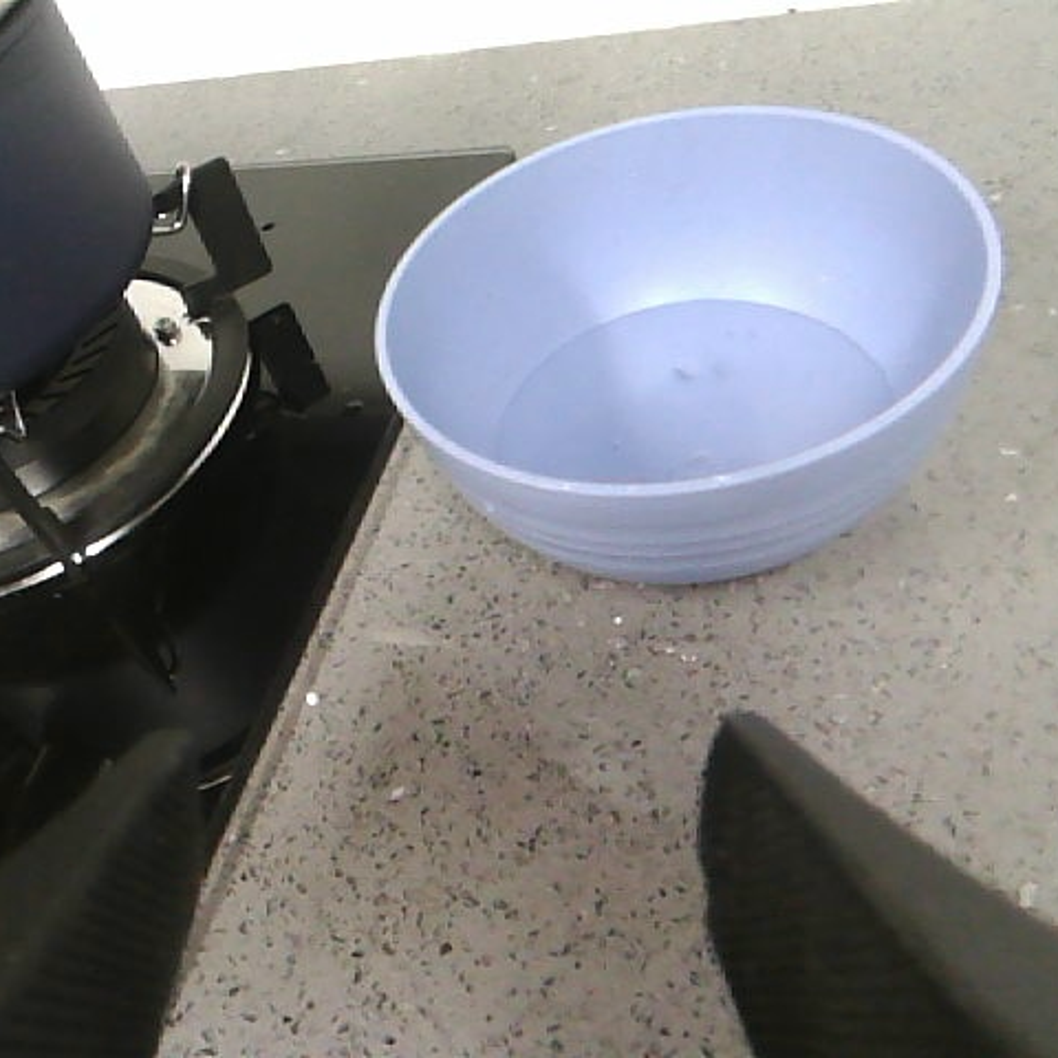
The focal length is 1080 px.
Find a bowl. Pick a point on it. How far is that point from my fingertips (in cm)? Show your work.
Where the fingertips would meet: at (466, 799), depth ≈ 11.7 cm
Bowl: at (679, 342), depth ≈ 32.8 cm
Ahead = object depth − fingertip depth = 32.8 − 11.7 = 21.1 cm
Right of the fingertips ≈ 6.6 cm
Down from the fingertips ≈ -8.1 cm
Distance = √(ahead² + right² + down²) = √(21.1² + 6.6² + (-8.1)²) = 23.5 cm
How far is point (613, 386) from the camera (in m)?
0.322
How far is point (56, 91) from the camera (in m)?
0.297
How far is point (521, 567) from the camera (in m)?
0.307
